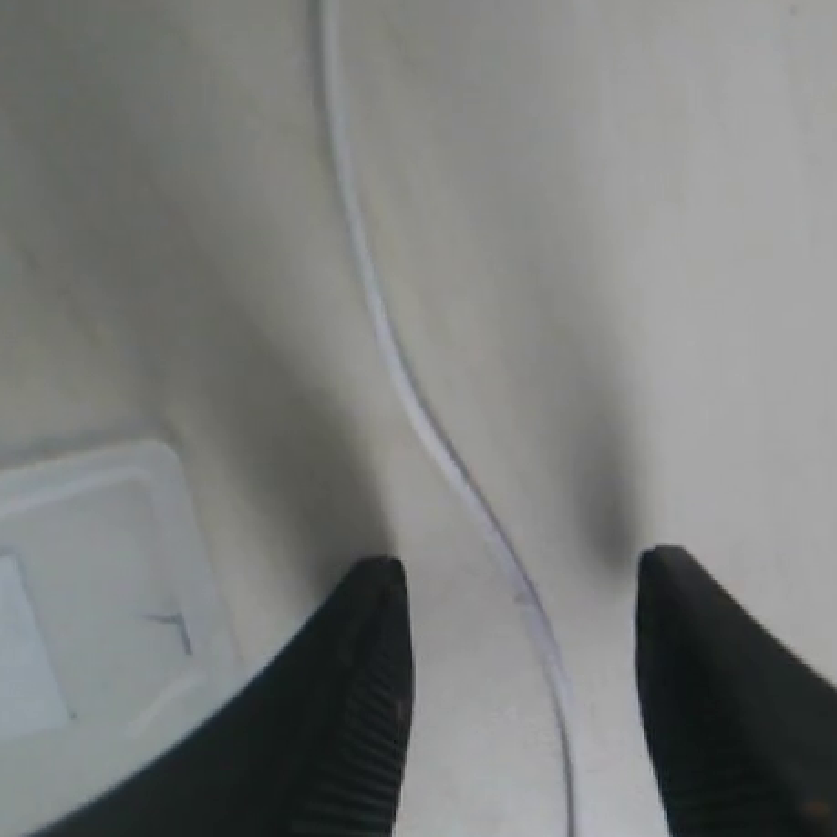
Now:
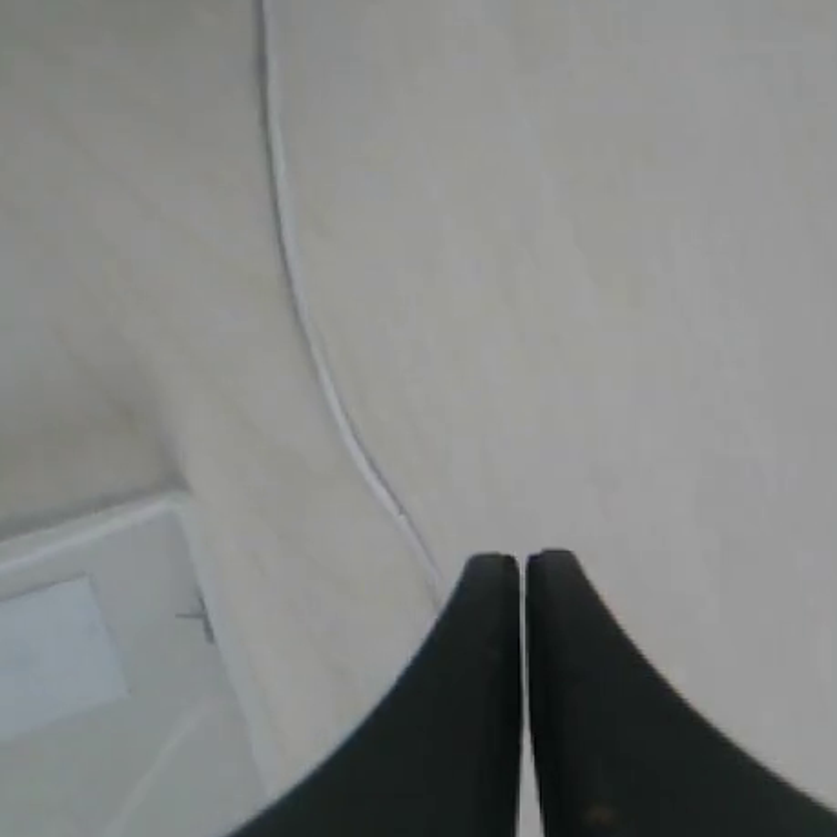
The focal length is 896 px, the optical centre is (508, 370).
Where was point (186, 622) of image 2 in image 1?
[156, 626]
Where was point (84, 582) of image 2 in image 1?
[9, 563]
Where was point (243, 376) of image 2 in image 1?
[253, 283]
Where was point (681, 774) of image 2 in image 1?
on the gripper
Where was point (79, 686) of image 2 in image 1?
[0, 704]
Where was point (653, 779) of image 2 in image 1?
on the gripper
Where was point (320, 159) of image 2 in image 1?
out of view
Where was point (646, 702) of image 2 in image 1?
on the gripper
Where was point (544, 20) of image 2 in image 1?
out of view
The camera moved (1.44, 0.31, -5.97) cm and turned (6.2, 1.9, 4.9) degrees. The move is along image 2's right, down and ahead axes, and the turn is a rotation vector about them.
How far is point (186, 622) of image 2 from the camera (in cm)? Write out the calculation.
In image 1: (156, 626)
Lens distortion: small
Corrected for the turn = (156, 626) rotated by (-6.2, -1.9, -4.9) degrees = (135, 772)
Disparity in y = 772 - 622 = 150 px
Pixels from centre = 772 - 370 = 402 px
Depth = (focal length * move down - pixels from centre * move ahead) / disparity = (896 * 0.31 - 402 * (-5.97)) / 150 = (277.76 - (-2399.94)) / 150 = 2677.7 / 150 = 17.9 cm
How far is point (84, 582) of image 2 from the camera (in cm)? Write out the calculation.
In image 1: (9, 563)
Lens distortion: small
Corrected for the turn = (9, 563) rotated by (-6.2, -1.9, -4.9) degrees = (-24, 718)
Disparity in y = 718 - 582 = 136 px
Pixels from centre = 718 - 370 = 348 px
Depth = (focal length * move down - pixels from centre * move ahead) / disparity = (896 * 0.31 - 348 * (-5.97)) / 136 = (277.76 - (-2077.56)) / 136 = 2355.32 / 136 = 17.3 cm
